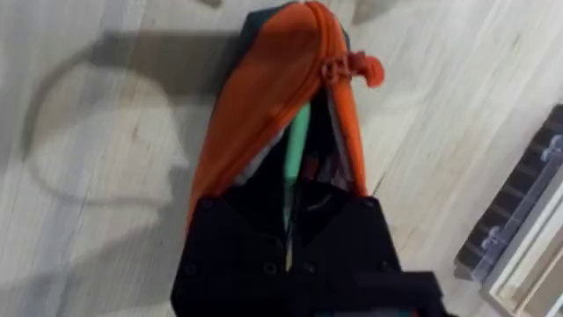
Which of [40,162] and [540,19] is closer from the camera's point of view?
[40,162]

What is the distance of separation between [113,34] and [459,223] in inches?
14.14

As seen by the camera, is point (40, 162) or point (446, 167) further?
point (446, 167)

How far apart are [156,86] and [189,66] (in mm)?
28

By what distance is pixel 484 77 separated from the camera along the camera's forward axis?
286mm

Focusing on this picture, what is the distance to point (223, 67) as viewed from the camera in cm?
23.4

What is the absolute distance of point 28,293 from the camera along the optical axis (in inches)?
10.30

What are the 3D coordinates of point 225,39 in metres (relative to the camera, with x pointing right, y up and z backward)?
(-0.042, 0.081, -0.228)

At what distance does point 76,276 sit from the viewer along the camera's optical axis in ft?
0.87

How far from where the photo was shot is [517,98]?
0.30 meters

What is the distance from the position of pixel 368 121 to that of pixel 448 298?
256 mm

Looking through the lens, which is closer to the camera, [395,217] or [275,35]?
[275,35]

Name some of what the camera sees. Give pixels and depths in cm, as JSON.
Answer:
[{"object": "green pen", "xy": [297, 140], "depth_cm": 18.1}, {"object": "bag", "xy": [255, 97], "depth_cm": 19.0}]

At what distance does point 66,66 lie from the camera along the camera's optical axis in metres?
0.21

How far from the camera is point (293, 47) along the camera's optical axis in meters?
0.19

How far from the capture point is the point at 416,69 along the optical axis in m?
0.27

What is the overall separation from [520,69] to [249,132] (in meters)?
0.27

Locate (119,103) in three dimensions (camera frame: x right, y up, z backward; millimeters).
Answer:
(-117, 36, -227)
